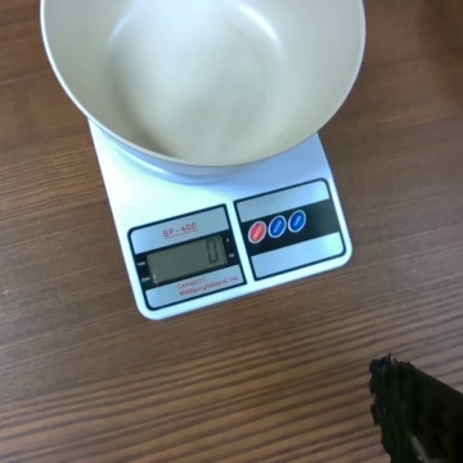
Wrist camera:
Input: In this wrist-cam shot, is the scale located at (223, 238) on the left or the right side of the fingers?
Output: right
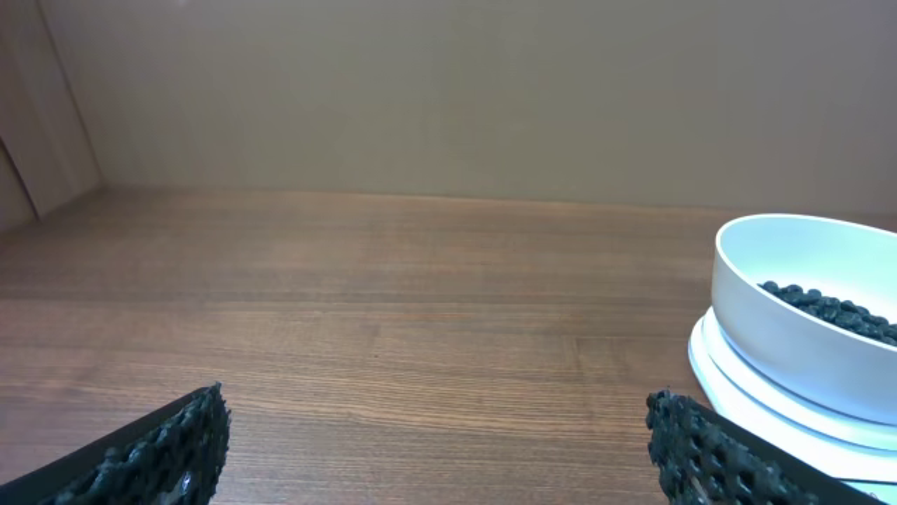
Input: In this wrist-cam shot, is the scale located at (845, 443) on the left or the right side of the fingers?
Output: right
